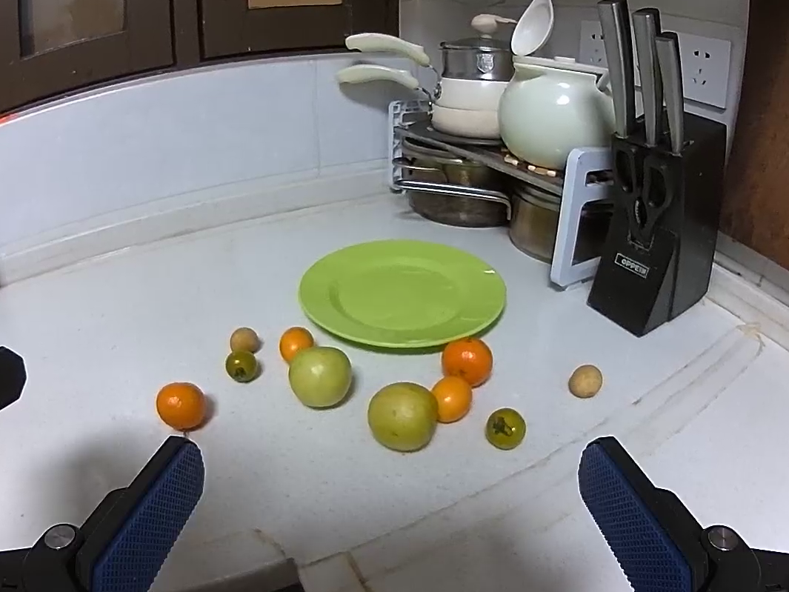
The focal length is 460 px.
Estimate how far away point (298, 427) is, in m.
0.338
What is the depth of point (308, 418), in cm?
34.6
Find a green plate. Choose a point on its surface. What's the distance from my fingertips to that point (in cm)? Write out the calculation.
Where the fingertips would meet: pixel (395, 428), depth ≈ 12.9 cm
Green plate: pixel (399, 293), depth ≈ 50.1 cm
Forward = object depth − fingertip depth = 50.1 − 12.9 = 37.2 cm
Right of the fingertips ≈ 0.7 cm
Down from the fingertips ≈ -4.7 cm
Distance = √(forward² + right² + down²) = √(37.2² + 0.7² + (-4.7)²) = 37.5 cm
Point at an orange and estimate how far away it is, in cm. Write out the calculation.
Pixel: (465, 360)
Opposite edges: (443, 349), (491, 369)
Apparent size = √((491 − 443)² + (369 − 349)²) = 52 px
Actual size ≈ 4.2 cm
Depth = focal length × actual size ÷ apparent size = 460 × 4.2 ÷ 52 = 37.2 cm
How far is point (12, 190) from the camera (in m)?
0.496
